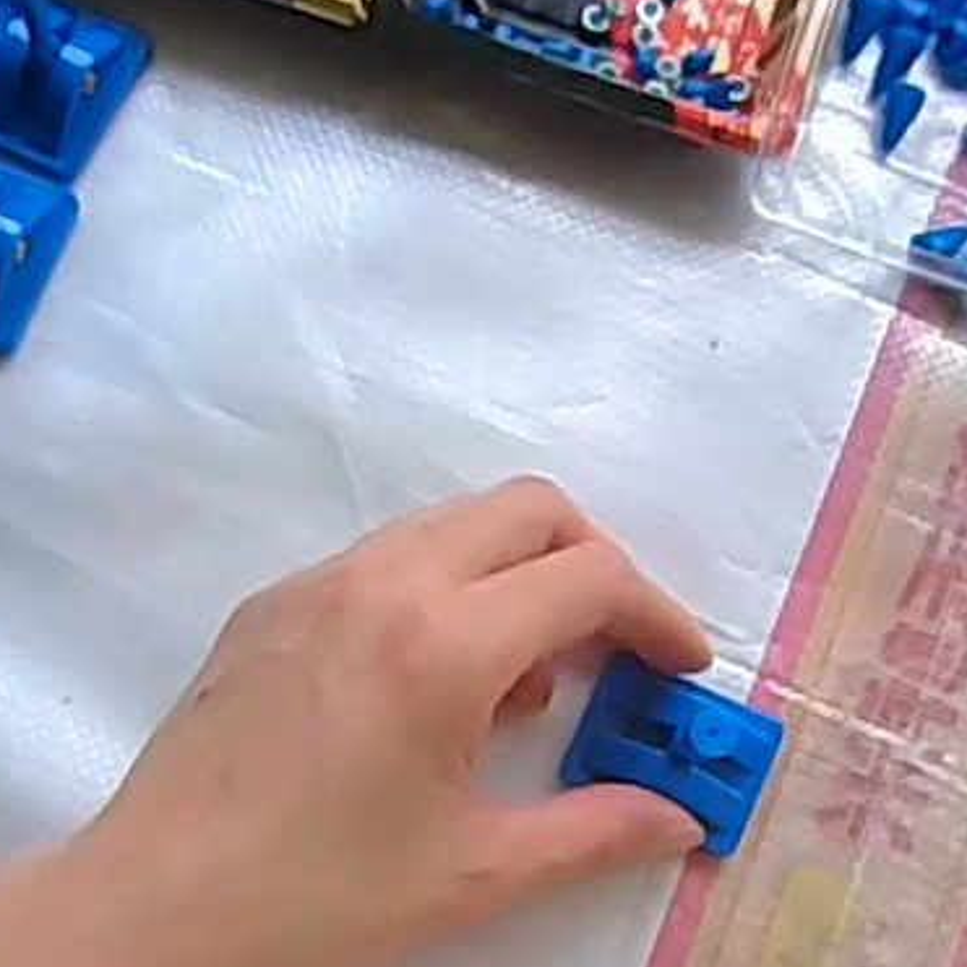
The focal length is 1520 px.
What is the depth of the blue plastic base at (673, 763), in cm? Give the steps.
Edge pixels: (580, 713), (761, 797)
True size ≈ 4.6 cm
Size in pixels = √((761 - 580)² + (797 - 713)²) = 200 px
Depth = focal length · true size / size in pixels = 1520 · 4.6 / 200 = 35.0 cm
